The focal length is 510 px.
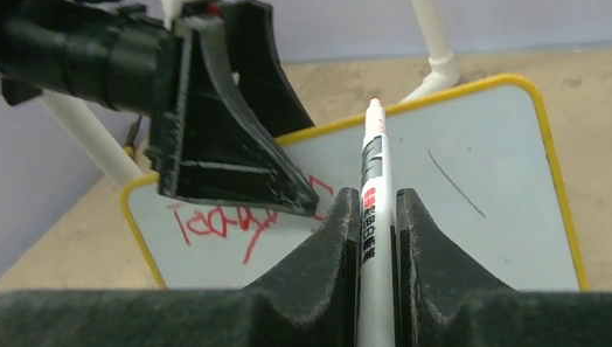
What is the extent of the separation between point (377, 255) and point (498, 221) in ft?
0.74

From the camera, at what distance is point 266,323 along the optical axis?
4.2 cm

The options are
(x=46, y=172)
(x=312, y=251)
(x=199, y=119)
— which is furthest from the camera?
(x=46, y=172)

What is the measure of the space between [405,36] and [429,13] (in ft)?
0.63

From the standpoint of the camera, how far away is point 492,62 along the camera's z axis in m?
0.66

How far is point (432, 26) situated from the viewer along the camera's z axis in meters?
0.60

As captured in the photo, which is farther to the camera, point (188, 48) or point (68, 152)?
point (68, 152)

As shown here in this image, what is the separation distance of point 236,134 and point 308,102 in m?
0.52

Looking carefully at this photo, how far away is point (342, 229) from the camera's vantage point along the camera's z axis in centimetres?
11.7

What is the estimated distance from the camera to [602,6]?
0.58 metres

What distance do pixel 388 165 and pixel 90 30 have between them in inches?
8.01

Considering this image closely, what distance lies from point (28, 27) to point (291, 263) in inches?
10.18

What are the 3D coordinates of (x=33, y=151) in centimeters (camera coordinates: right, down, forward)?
(-40.6, -3.5, 83.4)

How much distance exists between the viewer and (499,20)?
67.5 centimetres

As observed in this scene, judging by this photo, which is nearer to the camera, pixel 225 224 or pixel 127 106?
pixel 127 106

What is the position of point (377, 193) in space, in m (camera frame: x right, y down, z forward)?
(0.021, 0.006, 0.147)

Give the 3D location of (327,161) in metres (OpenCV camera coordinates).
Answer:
(0.015, -0.008, 0.335)

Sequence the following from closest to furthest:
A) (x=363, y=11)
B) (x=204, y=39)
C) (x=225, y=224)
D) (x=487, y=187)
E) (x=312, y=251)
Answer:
1. (x=312, y=251)
2. (x=204, y=39)
3. (x=487, y=187)
4. (x=225, y=224)
5. (x=363, y=11)

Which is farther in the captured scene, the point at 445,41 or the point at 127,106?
the point at 445,41

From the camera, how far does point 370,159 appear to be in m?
0.17

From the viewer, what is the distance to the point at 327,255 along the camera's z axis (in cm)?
10.1

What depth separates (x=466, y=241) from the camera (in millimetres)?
326

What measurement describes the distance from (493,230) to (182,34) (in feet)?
0.72
